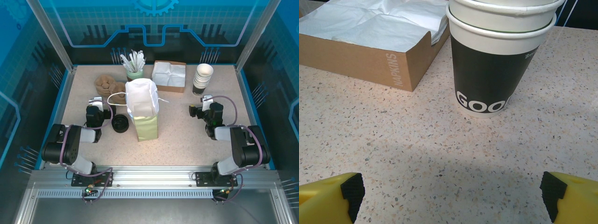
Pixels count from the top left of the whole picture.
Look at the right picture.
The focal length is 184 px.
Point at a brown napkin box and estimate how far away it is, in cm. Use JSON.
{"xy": [369, 61], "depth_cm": 22.0}
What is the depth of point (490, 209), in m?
0.154
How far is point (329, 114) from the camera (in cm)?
21.3
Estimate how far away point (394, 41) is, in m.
0.232
